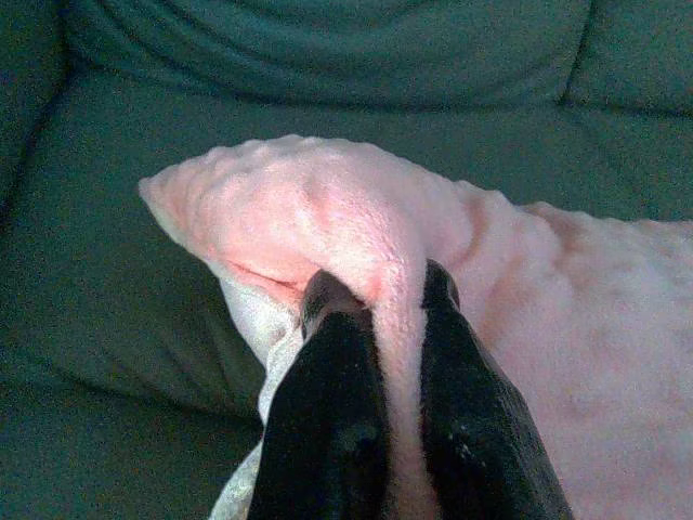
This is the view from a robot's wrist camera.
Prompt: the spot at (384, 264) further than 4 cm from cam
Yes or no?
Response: Yes.

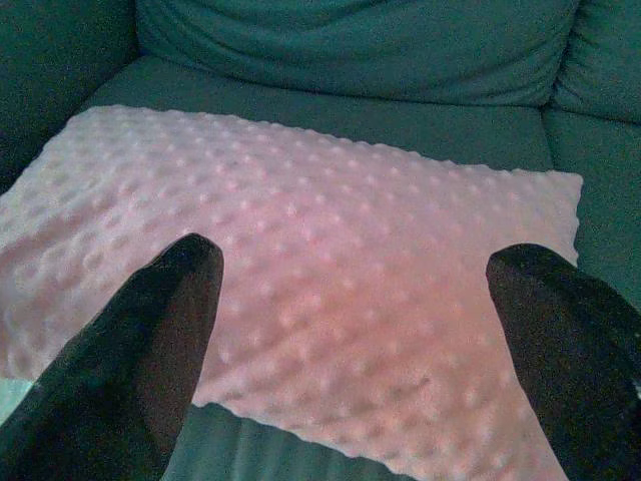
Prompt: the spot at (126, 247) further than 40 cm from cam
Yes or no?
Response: No.

